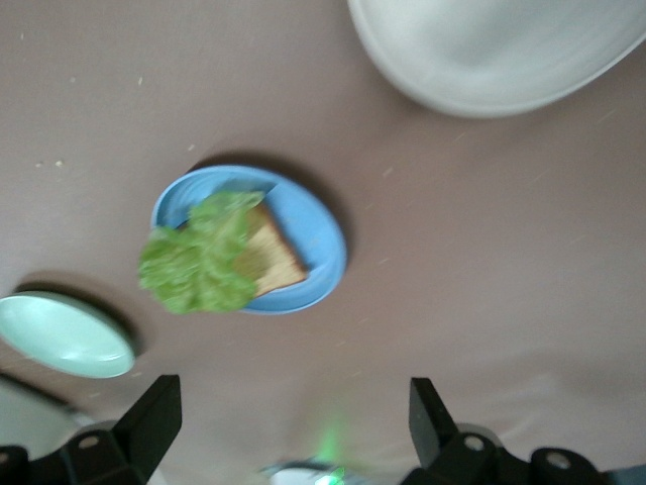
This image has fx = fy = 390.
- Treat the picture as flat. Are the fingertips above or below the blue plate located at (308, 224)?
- Below.
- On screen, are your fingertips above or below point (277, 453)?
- Above.
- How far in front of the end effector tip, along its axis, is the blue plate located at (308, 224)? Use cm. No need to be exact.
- 23 cm.
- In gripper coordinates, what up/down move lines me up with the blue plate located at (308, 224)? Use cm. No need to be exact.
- 5 cm up.
